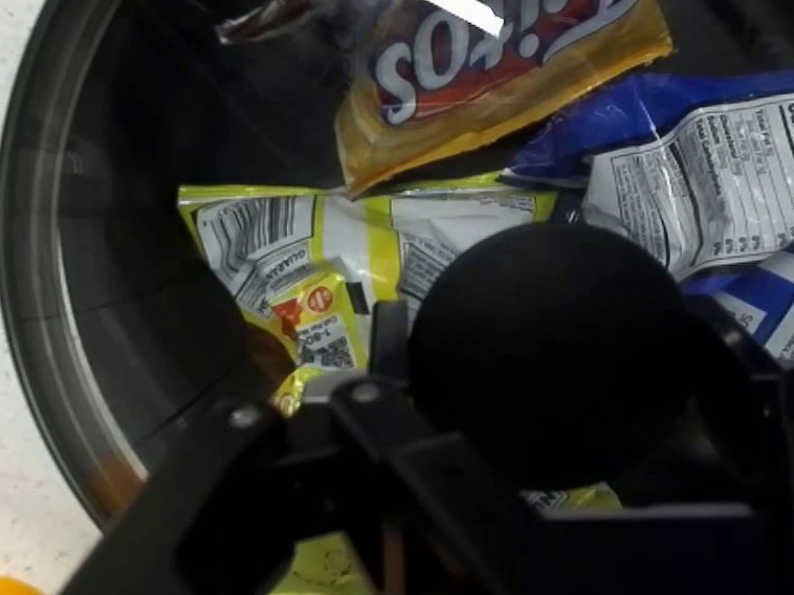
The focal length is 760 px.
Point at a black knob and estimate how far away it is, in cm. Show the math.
Location: (549, 351)
Edge pixels: (446, 270), (667, 431)
Apparent size = √((667 - 446)² + (431 - 270)²) = 273 px
Actual size ≈ 5.3 cm
Depth = focal length · actual size / apparent size = 760 · 5.3 / 273 = 14.8 cm
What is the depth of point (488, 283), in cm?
15.2
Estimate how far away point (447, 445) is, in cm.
9.9
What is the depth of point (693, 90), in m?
0.229
